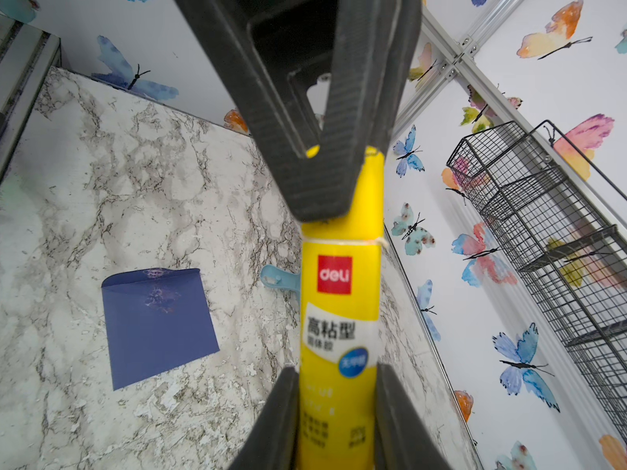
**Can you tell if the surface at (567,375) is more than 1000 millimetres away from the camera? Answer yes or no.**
no

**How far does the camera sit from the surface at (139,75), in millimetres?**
about 552 millimetres

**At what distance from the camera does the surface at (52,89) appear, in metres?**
about 0.425 metres

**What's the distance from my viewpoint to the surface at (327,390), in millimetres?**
about 65 millimetres

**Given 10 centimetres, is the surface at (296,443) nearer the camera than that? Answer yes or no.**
yes

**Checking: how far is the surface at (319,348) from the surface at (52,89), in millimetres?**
about 583 millimetres

